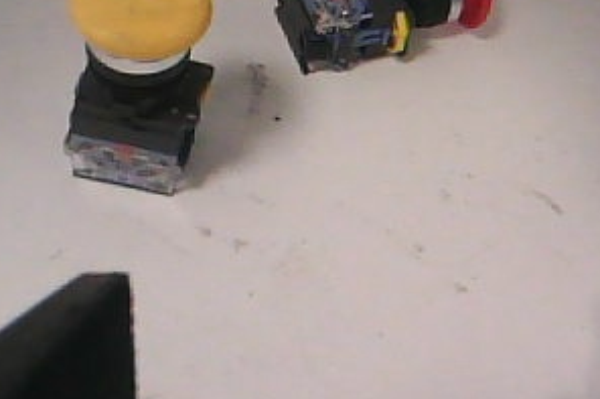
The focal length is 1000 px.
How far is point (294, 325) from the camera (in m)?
0.318
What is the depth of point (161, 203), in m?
0.330
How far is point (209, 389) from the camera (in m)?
0.299
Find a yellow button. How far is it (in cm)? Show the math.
Location: (140, 5)
Edge pixels: (69, 6), (211, 6)
Apparent size = 211 - 69 = 142 px
Physical size ≈ 3.7 cm
Distance = focal length · physical size / apparent size = 1000 · 3.7 / 142 = 26.1 cm
